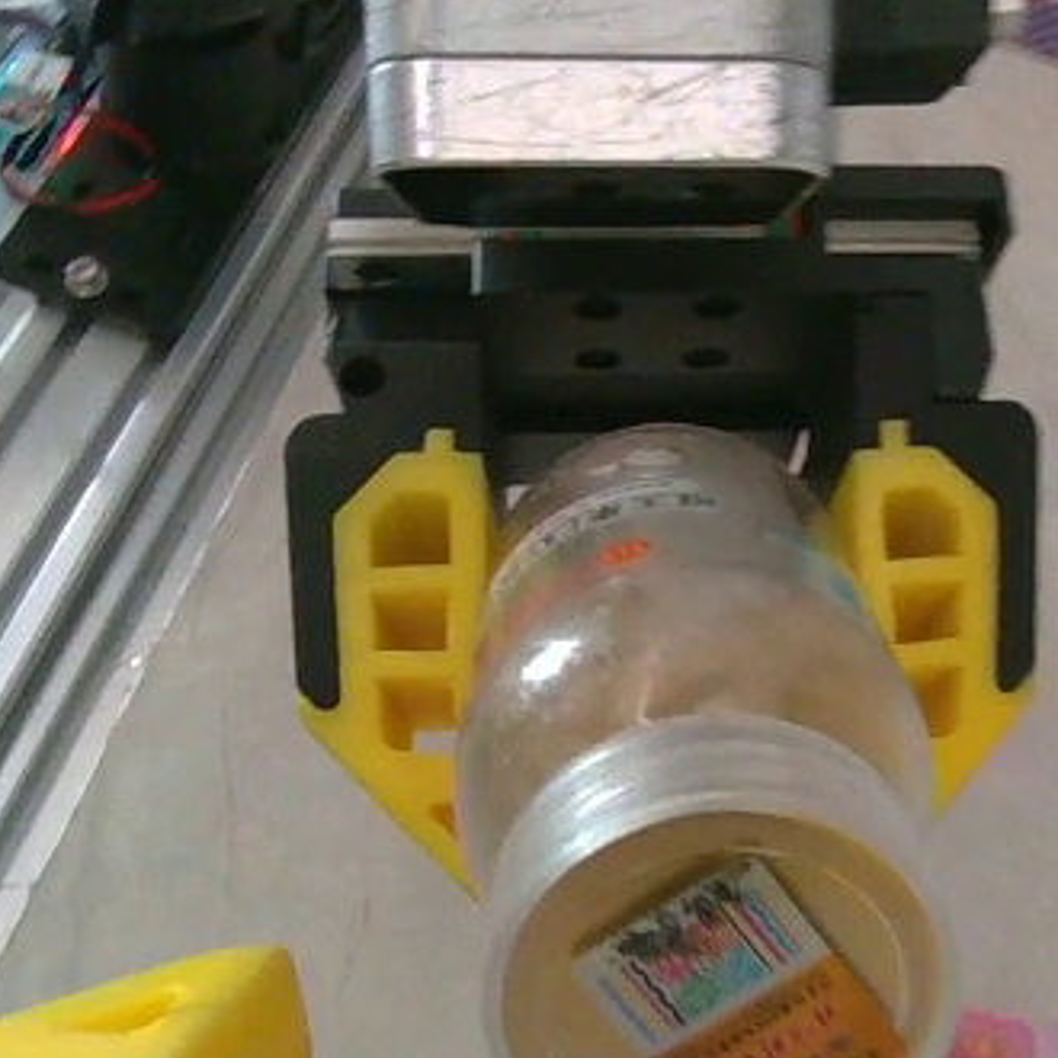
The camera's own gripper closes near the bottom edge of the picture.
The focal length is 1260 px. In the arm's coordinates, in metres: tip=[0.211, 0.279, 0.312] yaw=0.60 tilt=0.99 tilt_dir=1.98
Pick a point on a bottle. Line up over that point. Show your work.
Bottle: pixel (694, 761)
Where the gripper would land: (679, 1031)
Error right in the picture ≈ -0.001 m
Error up in the picture ≈ 0.019 m
Picture right, in the arm's axes = (cos(yaw), sin(yaw)) = (cos(0.60), sin(0.60)) = (0.825, 0.565)
Picture up, in the arm's axes = (-sin(yaw), cos(yaw)) = (-0.565, 0.825)
Move = error right · picture right + error up · picture up = -0.001 · (0.825, 0.565) + 0.019 · (-0.565, 0.825) = (-0.012, 0.015) m
New position = tip + move = (0.211, 0.279) + (-0.012, 0.015) = (0.199, 0.294) m
Distance to move = √((-0.012)² + 0.015²) = 0.019 m
Lined up to begin with (within 0.02 m)? 0.019 < 0.02, so yes
